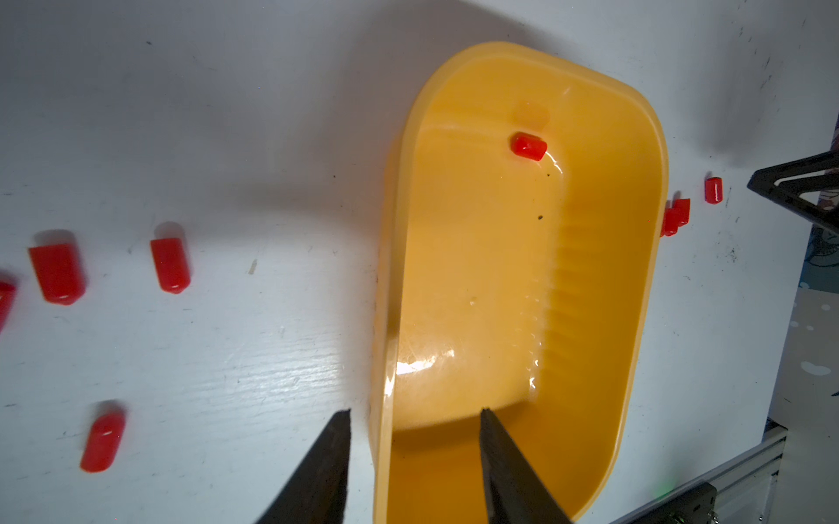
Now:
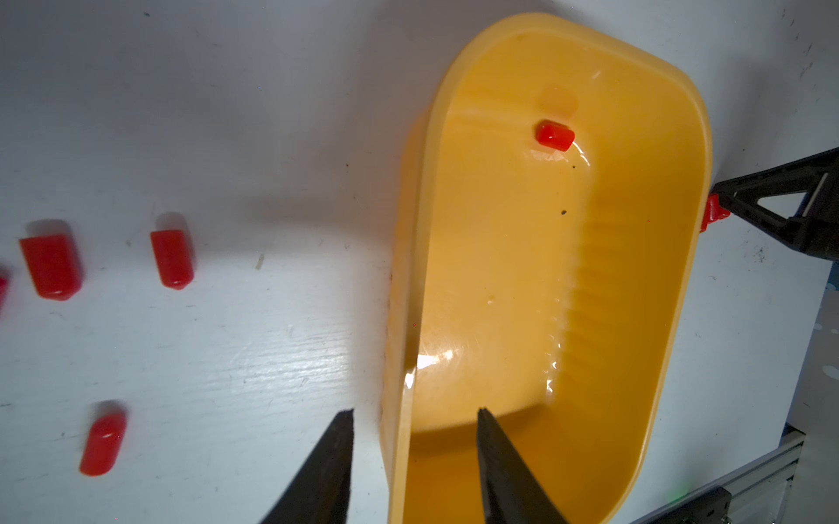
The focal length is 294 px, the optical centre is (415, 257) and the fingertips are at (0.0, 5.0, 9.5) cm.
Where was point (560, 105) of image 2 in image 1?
[532, 118]
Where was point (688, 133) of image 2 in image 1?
[646, 146]
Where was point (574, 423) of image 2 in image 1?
[555, 417]
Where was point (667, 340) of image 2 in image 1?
[635, 334]
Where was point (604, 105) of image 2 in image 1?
[570, 119]
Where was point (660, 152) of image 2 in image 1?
[624, 160]
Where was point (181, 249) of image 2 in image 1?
[179, 256]
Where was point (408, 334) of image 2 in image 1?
[388, 328]
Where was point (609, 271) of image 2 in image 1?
[583, 272]
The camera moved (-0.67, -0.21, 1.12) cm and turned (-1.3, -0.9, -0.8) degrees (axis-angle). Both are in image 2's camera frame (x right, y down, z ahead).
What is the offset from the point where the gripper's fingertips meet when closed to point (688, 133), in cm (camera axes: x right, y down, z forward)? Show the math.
Match in image 1: (646, 146)
Lens distortion: small
Without the rotation = (646, 146) rotated by (1.3, 0.9, 0.8) degrees = (657, 140)
Shift in x = 657 − 688 = -31 px
Pixels from centre = 657 − 415 = 242 px
Depth = (focal length × move right − pixels from centre × move ahead) / shift = (294 × (-0.67) − 242 × 1.12) / (-31) = (-196.98 − 271.04) / (-31) = -468.02 / (-31) = 15.1 cm
Right of the camera ≈ 14.1 cm
Down from the camera ≈ -6.0 cm
From the fingertips = (right, down, depth) − fingertips = (14.1, -6.0, 15.1) − (0.0, 5.0, 9.5) = (14.1, -11.0, 5.6) cm
Would the fingertips close on that exact spot? no
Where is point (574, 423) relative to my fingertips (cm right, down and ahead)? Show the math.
Match in image 1: (555, 417)
Lens distortion: small
Without the rotation = (555, 417) rotated by (1.3, 0.9, 0.8) degrees = (557, 412)
Shift in x = 557 − 574 = -17 px
Pixels from centre = 557 − 415 = 142 px
Depth = (focal length × move right − pixels from centre × move ahead) / shift = (294 × (-0.67) − 142 × 1.12) / (-17) = (-196.98 − 159.04) / (-17) = -356.02 / (-17) = 20.9 cm
Right of the camera ≈ 11.3 cm
Down from the camera ≈ 11.1 cm
From the fingertips = (right, down, depth) − fingertips = (11.3, 11.1, 20.9) − (0.0, 5.0, 9.5) = (11.3, 6.1, 11.4) cm
Would the fingertips close on that exact spot? no
